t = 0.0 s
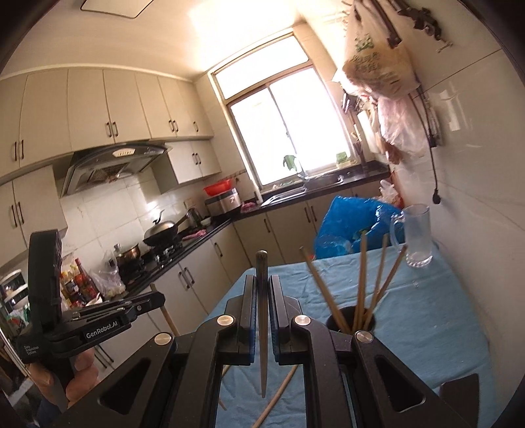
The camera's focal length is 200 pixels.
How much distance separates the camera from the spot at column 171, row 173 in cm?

about 169 centimeters

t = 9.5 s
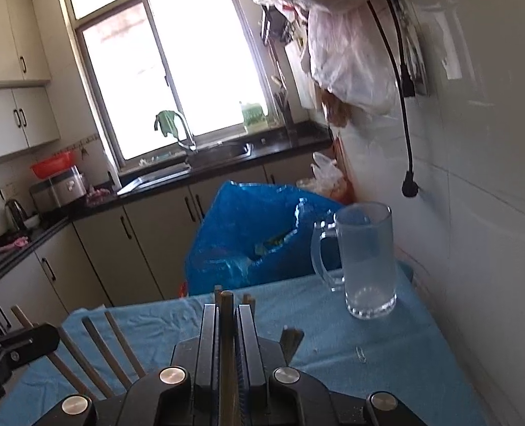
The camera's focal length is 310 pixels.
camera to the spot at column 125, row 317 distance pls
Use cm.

about 55 centimeters

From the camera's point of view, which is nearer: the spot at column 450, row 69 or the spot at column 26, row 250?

the spot at column 450, row 69

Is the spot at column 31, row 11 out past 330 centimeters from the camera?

no

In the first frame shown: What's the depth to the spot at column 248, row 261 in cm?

about 199 centimeters

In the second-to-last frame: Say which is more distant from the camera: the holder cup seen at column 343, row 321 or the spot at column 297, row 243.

the spot at column 297, row 243

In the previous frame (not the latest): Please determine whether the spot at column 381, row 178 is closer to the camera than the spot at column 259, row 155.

yes

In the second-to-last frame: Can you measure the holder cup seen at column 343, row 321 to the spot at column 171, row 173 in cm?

about 181 centimeters

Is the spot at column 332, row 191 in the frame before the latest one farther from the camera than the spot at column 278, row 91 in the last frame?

no

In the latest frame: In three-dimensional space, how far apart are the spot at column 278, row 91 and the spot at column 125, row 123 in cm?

about 108 centimeters

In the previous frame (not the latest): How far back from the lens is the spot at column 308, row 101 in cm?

about 177 centimeters

